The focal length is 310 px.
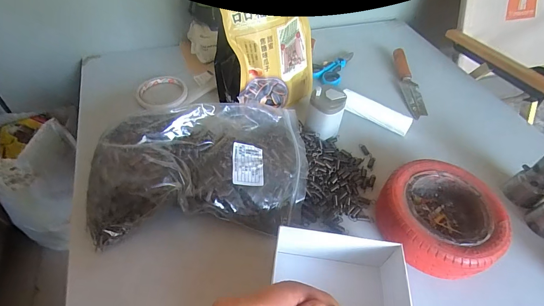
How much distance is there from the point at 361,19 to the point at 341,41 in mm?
116

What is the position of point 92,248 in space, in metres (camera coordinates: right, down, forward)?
(-0.216, 0.115, 0.374)

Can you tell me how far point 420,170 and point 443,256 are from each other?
0.388 ft

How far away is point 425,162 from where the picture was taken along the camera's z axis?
426 millimetres

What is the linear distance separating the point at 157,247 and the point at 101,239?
0.064 meters

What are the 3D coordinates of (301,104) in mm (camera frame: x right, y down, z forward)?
(55, -89, 567)

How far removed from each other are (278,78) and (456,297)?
0.375m

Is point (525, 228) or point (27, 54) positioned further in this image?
point (27, 54)

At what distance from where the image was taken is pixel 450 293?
0.370m

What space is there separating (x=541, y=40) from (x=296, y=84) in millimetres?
743

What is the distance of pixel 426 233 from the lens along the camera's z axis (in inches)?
14.16

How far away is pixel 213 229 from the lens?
15.44 inches

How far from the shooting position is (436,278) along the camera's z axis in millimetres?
373

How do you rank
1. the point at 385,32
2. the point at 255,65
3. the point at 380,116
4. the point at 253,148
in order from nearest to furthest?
the point at 253,148 < the point at 255,65 < the point at 380,116 < the point at 385,32

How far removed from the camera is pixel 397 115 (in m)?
0.541

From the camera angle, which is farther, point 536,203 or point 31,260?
point 31,260

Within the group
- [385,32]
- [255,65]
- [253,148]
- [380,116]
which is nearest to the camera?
[253,148]

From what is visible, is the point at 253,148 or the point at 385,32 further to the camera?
the point at 385,32

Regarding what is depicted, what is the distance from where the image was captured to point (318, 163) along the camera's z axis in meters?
0.451

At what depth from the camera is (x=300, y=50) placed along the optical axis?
504mm

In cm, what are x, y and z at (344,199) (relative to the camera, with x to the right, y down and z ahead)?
(10.3, 6.7, 44.2)

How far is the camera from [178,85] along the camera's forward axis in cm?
58.5

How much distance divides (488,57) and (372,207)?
0.447 m
